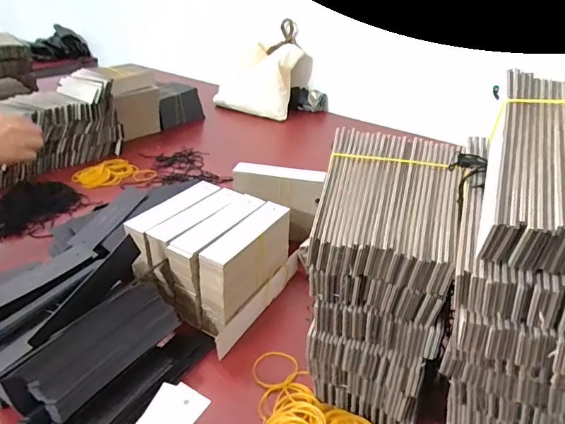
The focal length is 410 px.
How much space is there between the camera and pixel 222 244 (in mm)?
420

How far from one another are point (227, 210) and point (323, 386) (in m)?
0.217

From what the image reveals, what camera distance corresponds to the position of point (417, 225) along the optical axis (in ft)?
0.879

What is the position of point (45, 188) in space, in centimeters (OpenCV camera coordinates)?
(-37.6, -3.8, 64.6)

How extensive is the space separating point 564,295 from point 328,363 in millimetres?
183

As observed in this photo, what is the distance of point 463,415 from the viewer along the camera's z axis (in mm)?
322

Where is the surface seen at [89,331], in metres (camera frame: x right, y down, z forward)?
(-0.166, 0.103, 0.350)

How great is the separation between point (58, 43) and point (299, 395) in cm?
169.0

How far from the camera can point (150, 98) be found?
888 millimetres

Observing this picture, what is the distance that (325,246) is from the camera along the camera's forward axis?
26.7 centimetres

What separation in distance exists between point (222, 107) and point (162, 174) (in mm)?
414

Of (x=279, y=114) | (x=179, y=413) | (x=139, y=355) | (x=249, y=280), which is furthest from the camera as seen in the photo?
(x=279, y=114)

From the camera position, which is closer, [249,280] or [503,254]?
[503,254]

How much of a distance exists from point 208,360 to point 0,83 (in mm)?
862

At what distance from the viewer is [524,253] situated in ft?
0.800

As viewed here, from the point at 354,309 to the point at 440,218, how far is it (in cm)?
9.0

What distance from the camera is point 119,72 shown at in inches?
34.31

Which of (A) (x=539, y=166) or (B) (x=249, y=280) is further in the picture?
(B) (x=249, y=280)

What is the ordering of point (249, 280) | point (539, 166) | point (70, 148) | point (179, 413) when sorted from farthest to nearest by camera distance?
point (70, 148), point (249, 280), point (179, 413), point (539, 166)

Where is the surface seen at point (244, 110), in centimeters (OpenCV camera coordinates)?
(-10.2, -26.8, 107.7)

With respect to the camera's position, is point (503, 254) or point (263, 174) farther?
point (263, 174)

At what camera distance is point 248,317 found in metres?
0.449

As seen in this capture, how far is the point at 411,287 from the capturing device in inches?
10.67
